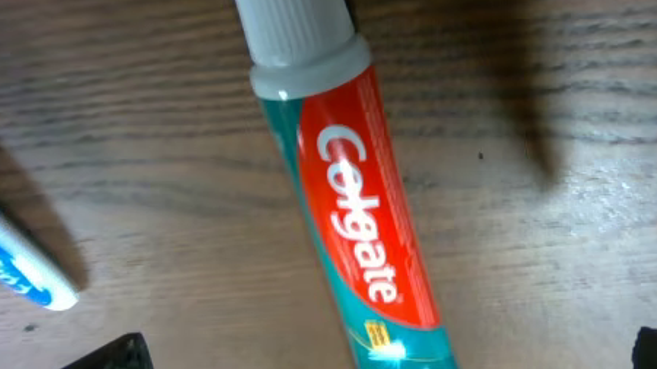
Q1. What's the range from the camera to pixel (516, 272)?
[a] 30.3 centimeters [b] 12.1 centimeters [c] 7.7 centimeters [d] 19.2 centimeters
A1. b

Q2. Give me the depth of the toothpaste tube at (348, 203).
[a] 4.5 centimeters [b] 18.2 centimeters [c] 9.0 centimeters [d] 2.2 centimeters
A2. c

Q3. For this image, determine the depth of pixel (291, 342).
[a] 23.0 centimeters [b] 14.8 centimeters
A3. b

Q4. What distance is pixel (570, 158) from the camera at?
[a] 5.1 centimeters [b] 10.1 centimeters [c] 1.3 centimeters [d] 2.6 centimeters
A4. b

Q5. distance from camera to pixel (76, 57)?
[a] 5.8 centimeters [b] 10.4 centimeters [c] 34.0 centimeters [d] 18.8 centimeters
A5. b

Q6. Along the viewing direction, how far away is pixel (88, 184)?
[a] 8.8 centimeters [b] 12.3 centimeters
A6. b

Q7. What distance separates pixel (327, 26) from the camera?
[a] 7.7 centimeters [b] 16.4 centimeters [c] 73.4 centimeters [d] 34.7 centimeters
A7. a

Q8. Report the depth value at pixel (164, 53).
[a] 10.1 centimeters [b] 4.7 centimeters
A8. a

